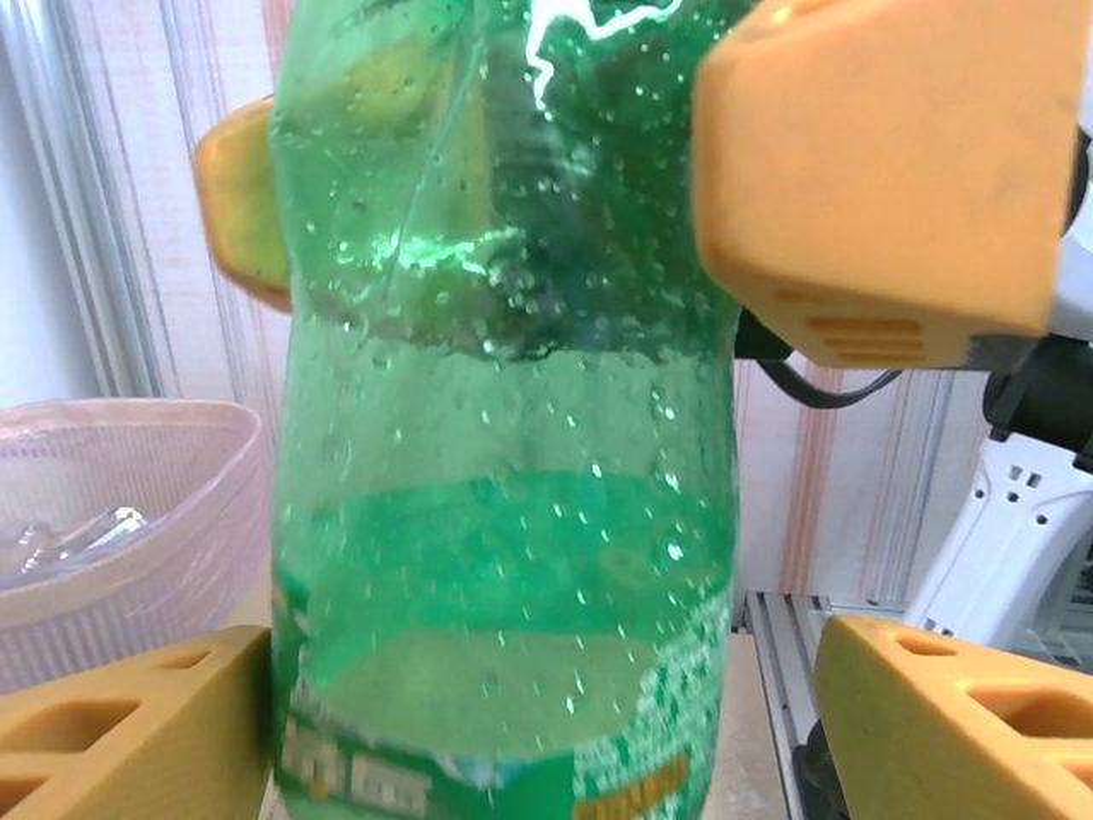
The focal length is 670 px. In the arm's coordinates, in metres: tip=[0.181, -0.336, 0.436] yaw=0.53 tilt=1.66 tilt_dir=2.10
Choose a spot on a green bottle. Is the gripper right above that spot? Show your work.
Green bottle: at (514, 513)
Going straight down, the gripper lands at: (545, 648)
Error right in the picture ≈ -0.002 m
Error up in the picture ≈ -0.014 m, ignoring height (the point only appears above the landing spot because of the viewpoint)
Picture right, in the arm's axes = (cos(yaw), sin(yaw)) = (cos(0.53), sin(0.53)) = (0.863, 0.506)
Picture up, in the arm's axes = (-sin(yaw), cos(yaw)) = (-0.506, 0.863)
Move = error right × picture right + error up × picture up = -0.002 × (0.863, 0.506) + (-0.014) × (-0.506, 0.863) = (0.005, -0.013) m
Target = tip + move = (0.181, -0.336) + (0.005, -0.013) = (0.186, -0.349) m
Length of the move = √(0.005² + (-0.013)²) = 0.014 m
Lined up (within 0.02 m)? 0.014 < 0.02, so yes
